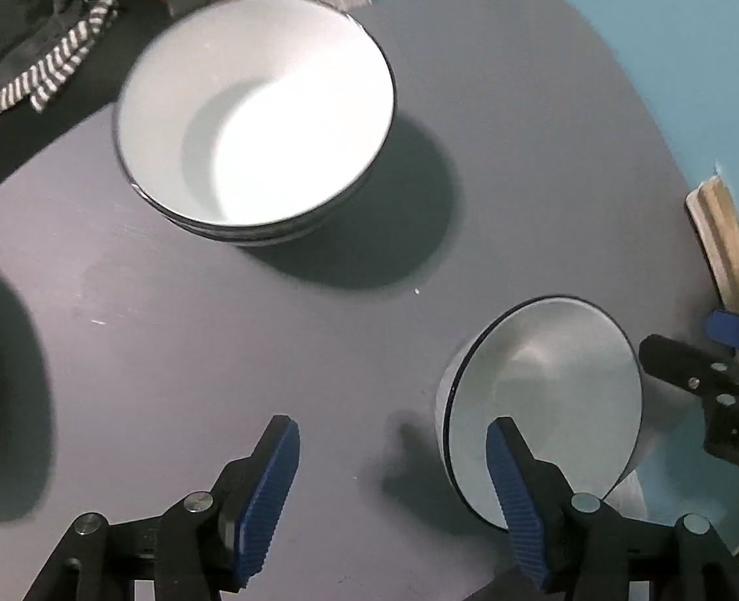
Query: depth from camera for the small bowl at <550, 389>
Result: Approx. 8.1 in
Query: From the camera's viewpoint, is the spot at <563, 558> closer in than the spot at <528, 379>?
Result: Yep
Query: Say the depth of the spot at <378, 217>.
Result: Approx. 8.2 in
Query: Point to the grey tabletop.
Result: <197, 337>
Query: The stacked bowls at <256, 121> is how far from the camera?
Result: Approx. 7.5 in
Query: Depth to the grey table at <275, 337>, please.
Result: Approx. 7.6 in
